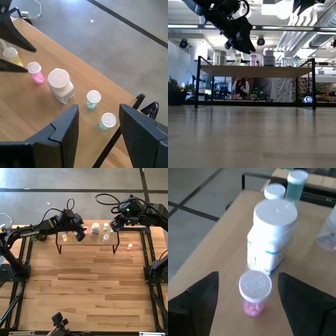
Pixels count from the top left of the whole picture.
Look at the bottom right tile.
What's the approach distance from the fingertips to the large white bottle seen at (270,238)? about 37 millimetres
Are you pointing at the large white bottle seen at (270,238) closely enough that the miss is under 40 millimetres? yes
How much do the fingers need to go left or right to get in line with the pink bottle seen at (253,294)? right by 2 millimetres
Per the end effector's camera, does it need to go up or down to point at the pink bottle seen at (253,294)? down
